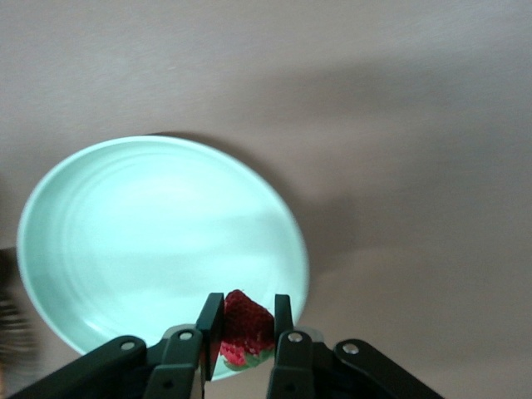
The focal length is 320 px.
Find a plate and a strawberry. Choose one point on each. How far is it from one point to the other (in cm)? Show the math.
Plate: at (125, 241), depth ~ 23.7 cm
Strawberry: at (246, 328), depth ~ 14.4 cm
Difference across the image ~ 10.0 cm
Depth difference = 23.7 - 14.4 = 9.3 cm
Distance = sqrt(difference across the image**2 + depth difference**2) = sqrt(10.0**2 + 9.3**2) = 13.7 cm
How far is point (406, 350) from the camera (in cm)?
27.9
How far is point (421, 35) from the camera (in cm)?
19.5
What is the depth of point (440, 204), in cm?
23.3
